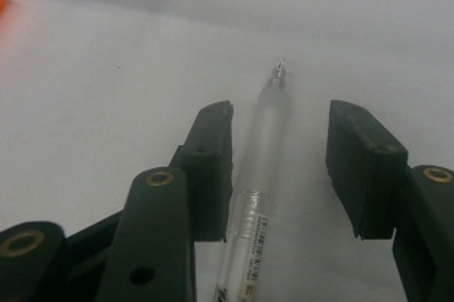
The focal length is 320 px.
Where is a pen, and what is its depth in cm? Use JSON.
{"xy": [248, 222], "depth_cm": 10.0}
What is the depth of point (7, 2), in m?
0.16
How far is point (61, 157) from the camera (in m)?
0.12
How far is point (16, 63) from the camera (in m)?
0.14
